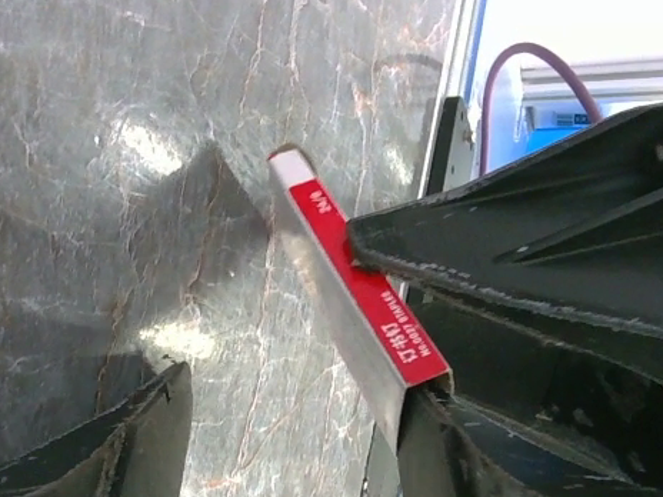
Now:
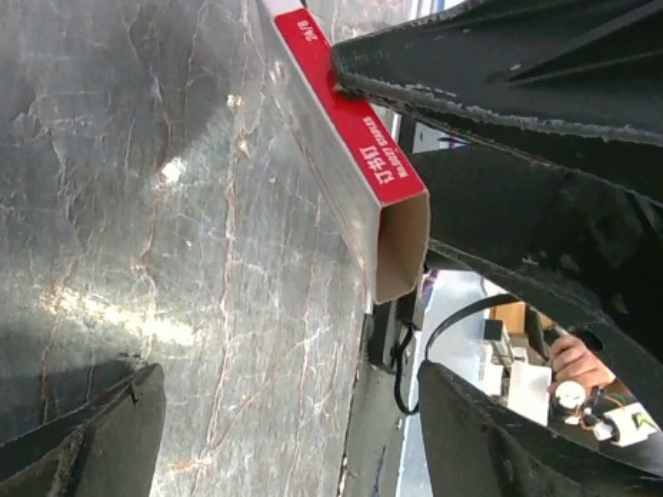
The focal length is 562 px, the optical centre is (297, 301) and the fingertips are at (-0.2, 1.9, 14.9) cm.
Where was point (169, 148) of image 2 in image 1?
[218, 186]
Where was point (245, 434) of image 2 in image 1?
[273, 456]
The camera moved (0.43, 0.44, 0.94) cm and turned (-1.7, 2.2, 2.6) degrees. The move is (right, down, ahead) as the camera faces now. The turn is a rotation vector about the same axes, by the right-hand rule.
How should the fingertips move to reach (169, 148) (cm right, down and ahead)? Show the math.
In image 1: (218, 186)
Lens distortion: small
Corrected for the turn = (218, 186) rotated by (1.7, -2.2, -2.6) degrees = (190, 172)
Parallax in y = 172 − 148 = 24 px
Pixels from centre = 172 − 301 = -129 px
Depth = (focal length × move down − pixels from centre × move ahead) / parallax = (562 × 0.44 − (-129) × 0.94) / 24 = (247.28 − (-121.26)) / 24 = 368.54 / 24 = 15.4 cm
Right of the camera = (x − centre x) × depth / focal length = (169 − 297) × 15.4 / 562 = -3.5 cm
Down from the camera = (y − centre y) × depth / focal length = (148 − 301) × 15.4 / 562 = -4.2 cm
Offset = (right, down, depth) − fingertips = (-3.5, -4.2, 15.4) − (-0.2, 1.9, 14.9) = (-3.3, -6.1, 0.5) cm
Would closing now pinch that exact spot? no
